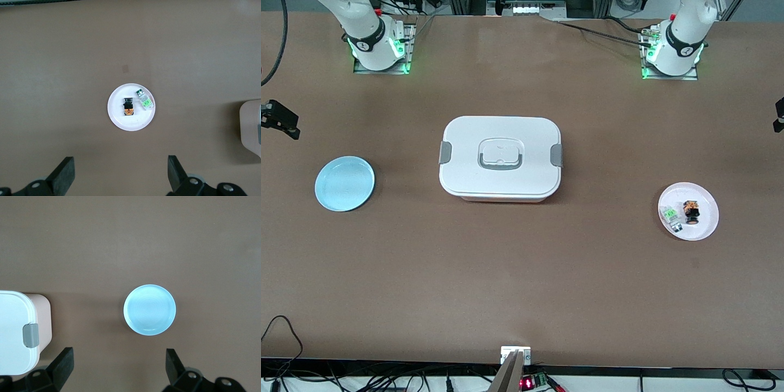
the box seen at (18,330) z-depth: 429 mm
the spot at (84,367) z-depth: 603 mm
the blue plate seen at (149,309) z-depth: 573 mm
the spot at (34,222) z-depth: 540 mm
